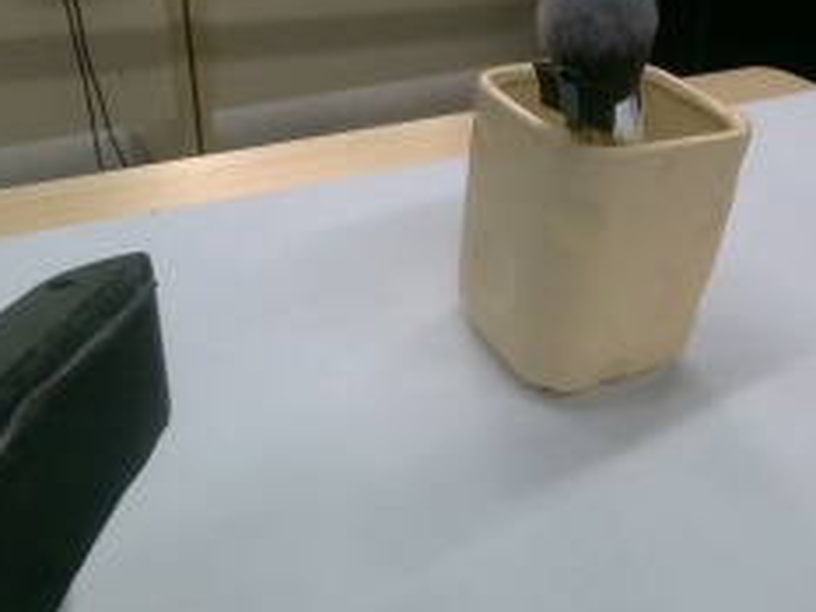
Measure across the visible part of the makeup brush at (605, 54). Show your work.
Real size ≈ 2.8 cm
Edge pixels: (548, 54), (646, 54)
Apparent size = 646 - 548 = 98 px
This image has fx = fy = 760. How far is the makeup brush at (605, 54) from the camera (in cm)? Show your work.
Depth = focal length · real size / apparent size = 760 · 2.8 / 98 = 21.7 cm
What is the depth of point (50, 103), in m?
1.323
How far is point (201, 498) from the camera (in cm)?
24.6
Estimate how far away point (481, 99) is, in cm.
27.9
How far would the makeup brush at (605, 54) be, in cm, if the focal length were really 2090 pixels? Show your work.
Depth = focal length · real size / apparent size = 2090 · 2.8 / 98 = 59.7 cm
